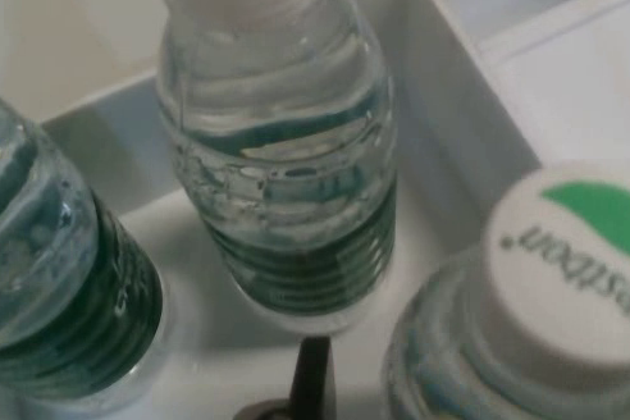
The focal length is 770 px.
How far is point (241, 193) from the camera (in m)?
0.189
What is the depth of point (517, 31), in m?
0.266
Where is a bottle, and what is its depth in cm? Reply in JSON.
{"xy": [275, 85], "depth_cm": 16.2}
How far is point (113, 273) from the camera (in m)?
0.224
